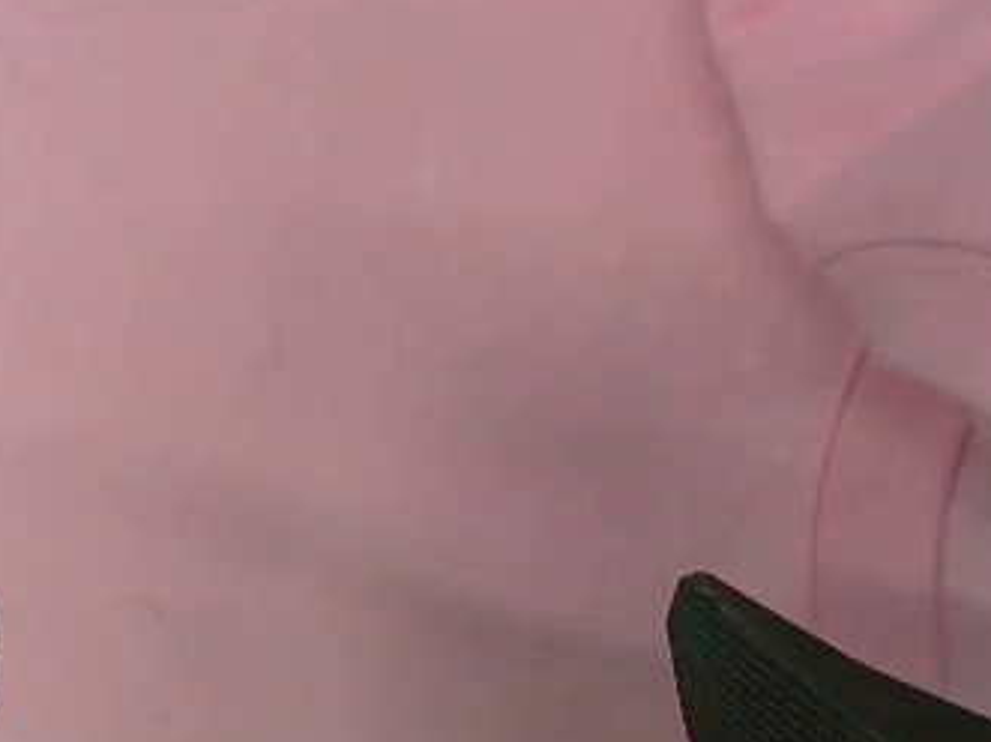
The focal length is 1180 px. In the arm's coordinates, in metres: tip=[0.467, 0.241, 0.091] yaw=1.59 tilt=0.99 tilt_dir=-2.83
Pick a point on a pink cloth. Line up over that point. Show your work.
Pink cloth: at (318, 204)
Going straight down, the gripper lands at: (496, 575)
Error right in the image ≈ -0.034 m
Error up in the image ≈ 0.072 m
Image right, in the arm's axes = (cos(yaw), sin(yaw)) = (cos(1.59), sin(1.59)) = (-0.019, 1.000)
Image up, in the arm's axes = (-sin(yaw), cos(yaw)) = (-1.000, -0.019)
Move = error right · image right + error up · image up = -0.034 · (-0.019, 1.000) + 0.072 · (-1.000, -0.019) = (-0.071, -0.035) m
Target = tip + move = (0.467, 0.241) + (-0.071, -0.035) = (0.396, 0.206) m
Distance to move = √((-0.071)² + (-0.035)²) = 0.079 m
Lined up already (within 0.02 m)? 0.079 ≥ 0.02, so no
